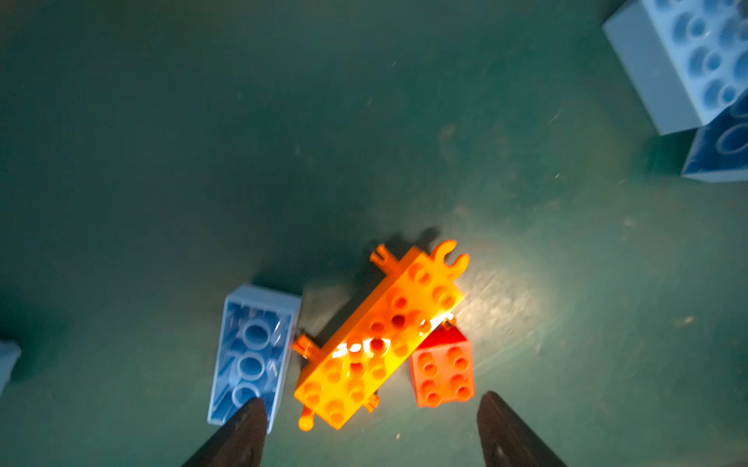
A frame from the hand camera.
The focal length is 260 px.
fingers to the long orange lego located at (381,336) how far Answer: 41 mm
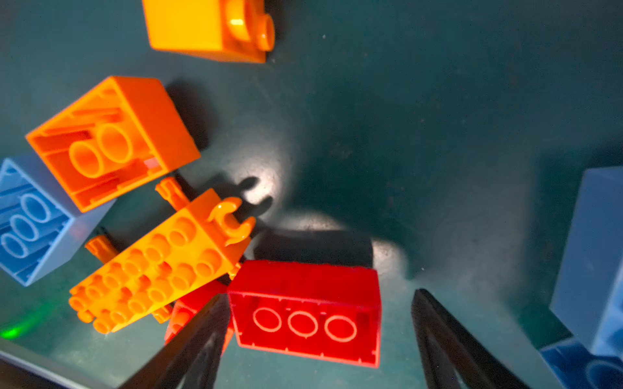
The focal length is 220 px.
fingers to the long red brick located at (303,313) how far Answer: 6 mm
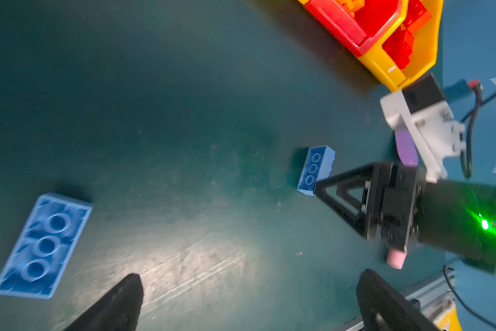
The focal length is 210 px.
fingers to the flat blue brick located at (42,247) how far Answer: 161 mm
